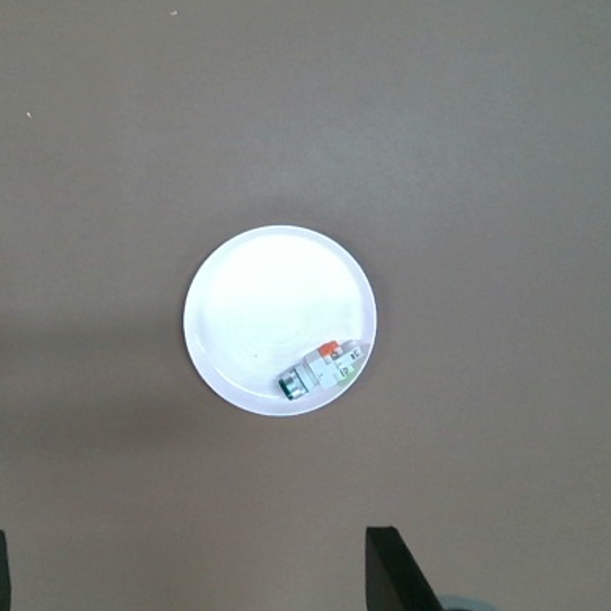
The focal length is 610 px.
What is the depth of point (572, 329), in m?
0.589
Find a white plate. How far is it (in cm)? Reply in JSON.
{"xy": [281, 292], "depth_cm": 59.0}
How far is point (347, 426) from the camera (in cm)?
61.0
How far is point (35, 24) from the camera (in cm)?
56.9
